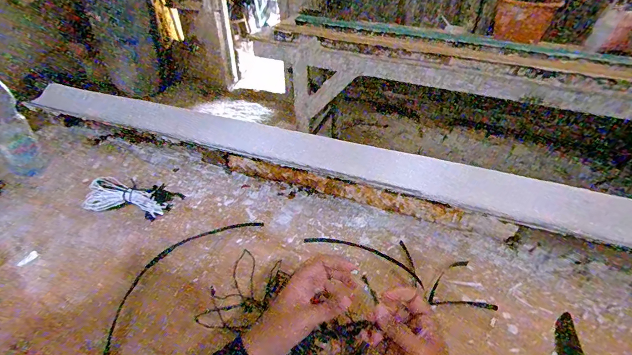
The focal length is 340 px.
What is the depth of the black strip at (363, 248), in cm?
55.1
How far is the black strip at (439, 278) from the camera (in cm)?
50.9
